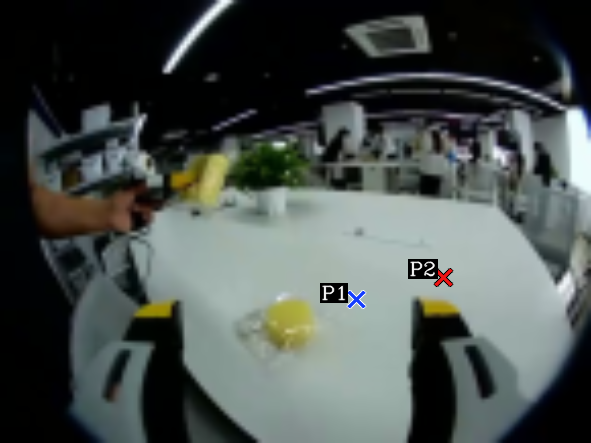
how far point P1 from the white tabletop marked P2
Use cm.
22.2
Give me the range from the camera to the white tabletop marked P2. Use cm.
33.6
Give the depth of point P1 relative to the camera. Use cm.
34.3
